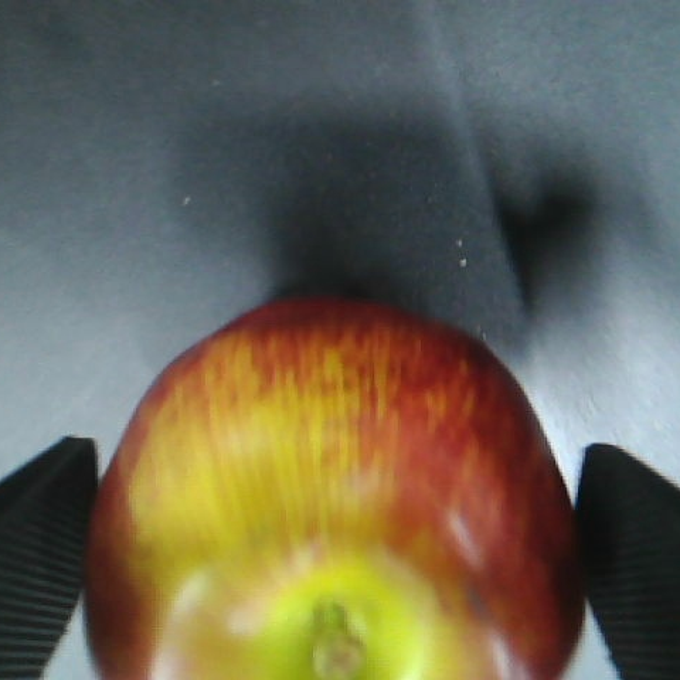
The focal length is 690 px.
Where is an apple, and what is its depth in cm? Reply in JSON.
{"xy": [333, 502], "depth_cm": 8.6}
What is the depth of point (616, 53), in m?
0.14
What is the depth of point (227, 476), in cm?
8.8
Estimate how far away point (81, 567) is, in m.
0.10
